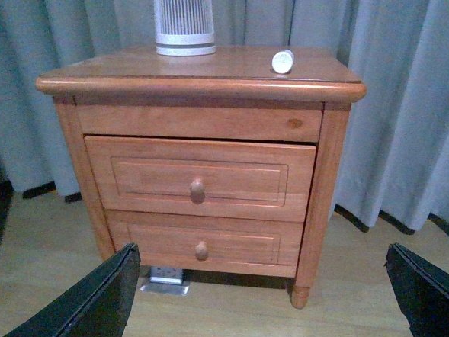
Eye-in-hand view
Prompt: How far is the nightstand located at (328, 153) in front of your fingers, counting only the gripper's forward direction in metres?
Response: 0.355 metres

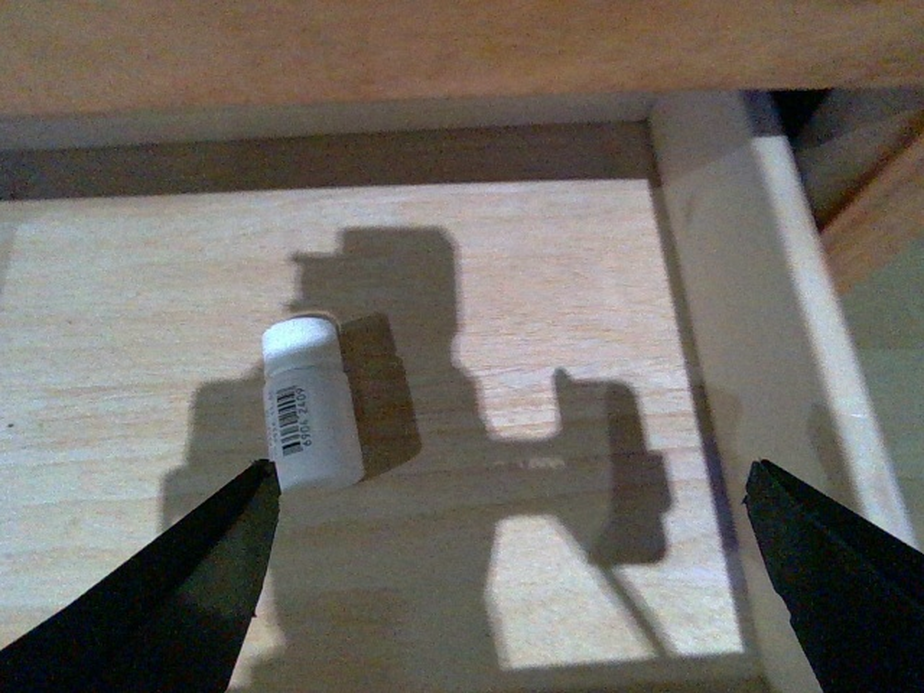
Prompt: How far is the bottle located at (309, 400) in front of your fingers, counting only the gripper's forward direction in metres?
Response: 0.080 metres

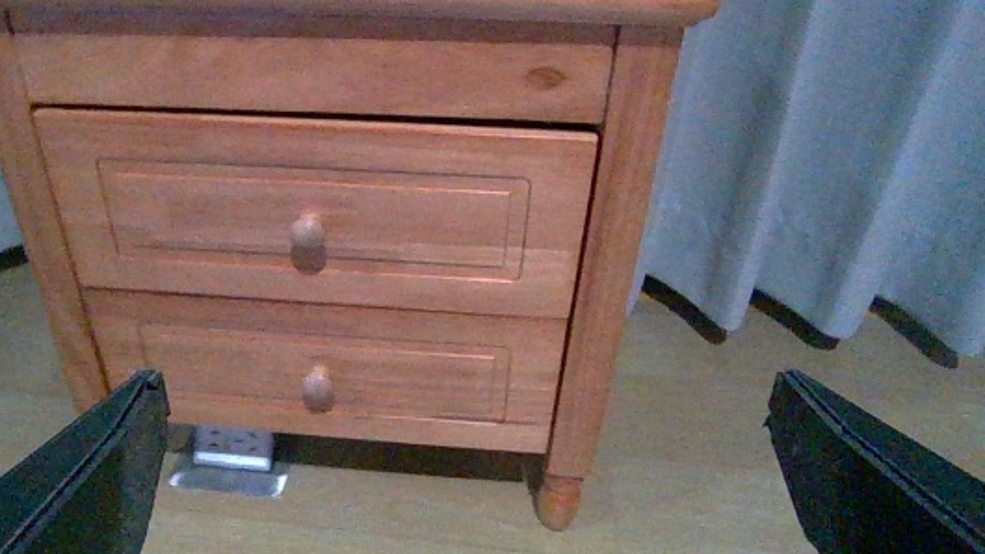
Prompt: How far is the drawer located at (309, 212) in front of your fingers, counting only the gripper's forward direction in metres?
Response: 0.371 metres

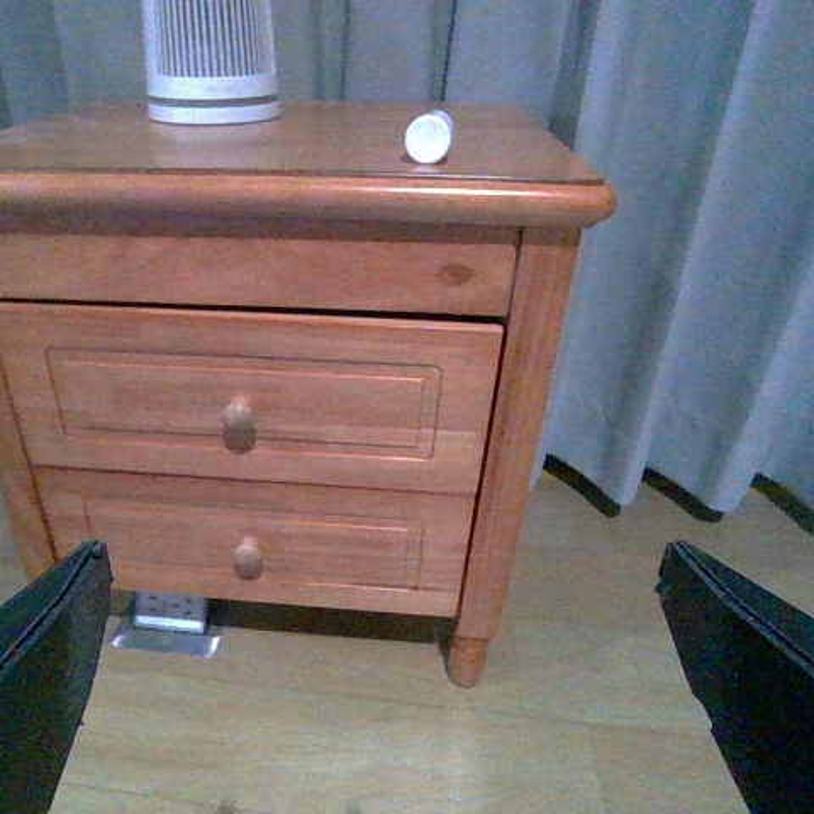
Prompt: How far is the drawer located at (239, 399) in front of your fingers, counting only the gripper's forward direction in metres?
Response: 0.370 metres

